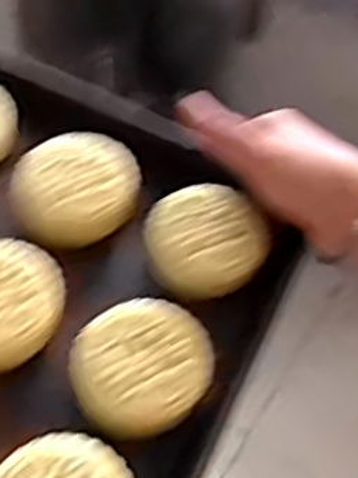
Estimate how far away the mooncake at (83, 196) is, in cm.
50.8
